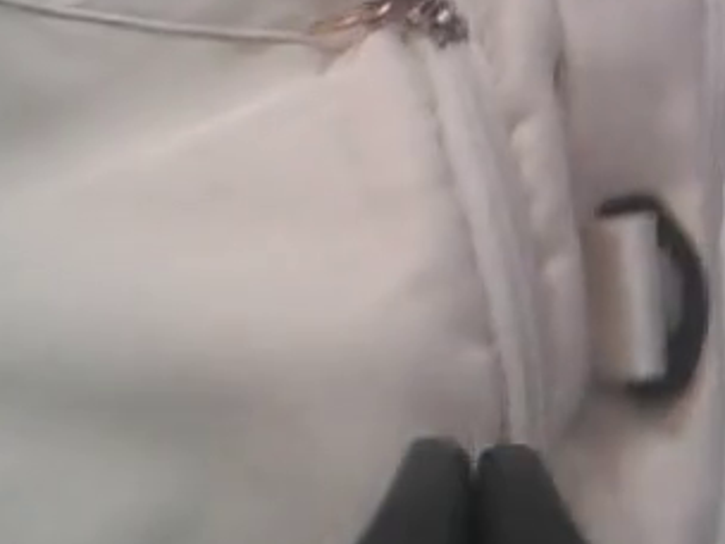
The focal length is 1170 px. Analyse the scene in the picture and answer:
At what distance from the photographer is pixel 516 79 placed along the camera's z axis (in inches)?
11.18

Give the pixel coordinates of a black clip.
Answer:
(657,299)

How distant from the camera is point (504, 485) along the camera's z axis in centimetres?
10.5

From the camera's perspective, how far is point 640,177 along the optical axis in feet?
0.99

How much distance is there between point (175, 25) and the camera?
1.081 feet

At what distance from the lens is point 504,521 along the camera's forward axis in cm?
9.9

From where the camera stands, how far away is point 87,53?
31.6 centimetres

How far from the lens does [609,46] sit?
299mm

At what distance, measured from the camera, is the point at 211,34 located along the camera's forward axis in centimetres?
33.5

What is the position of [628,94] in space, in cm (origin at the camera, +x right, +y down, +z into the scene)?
(6.9, -4.6, 30.0)
